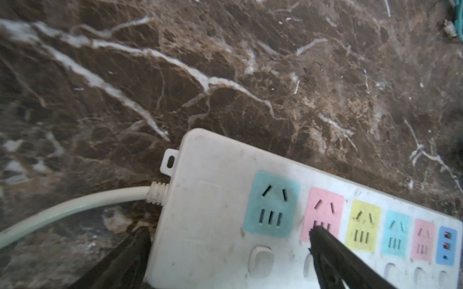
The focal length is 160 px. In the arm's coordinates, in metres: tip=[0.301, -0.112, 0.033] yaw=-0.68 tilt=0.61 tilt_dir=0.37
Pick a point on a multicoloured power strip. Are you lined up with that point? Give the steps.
Multicoloured power strip: pixel (246, 202)
Where the gripper would land if it went straight down: (228, 238)
Error right in the image ≈ 0.008 m
Error up in the image ≈ 0.021 m
Image right, in the arm's axes = (cos(yaw), sin(yaw)) = (cos(-0.68), sin(-0.68)) = (0.778, -0.629)
Image up, in the arm's axes = (-sin(yaw), cos(yaw)) = (0.629, 0.778)
Move = error right * image right + error up * image up = 0.008 * (0.778, -0.629) + 0.021 * (0.629, 0.778) = (0.019, 0.011) m
Target = tip + move = (0.301, -0.112) + (0.019, 0.011) = (0.320, -0.101) m
Distance to move = sqrt(0.019^2 + 0.011^2) = 0.022 m
Lined up (within 0.02 m)? 0.022 >= 0.02, so no
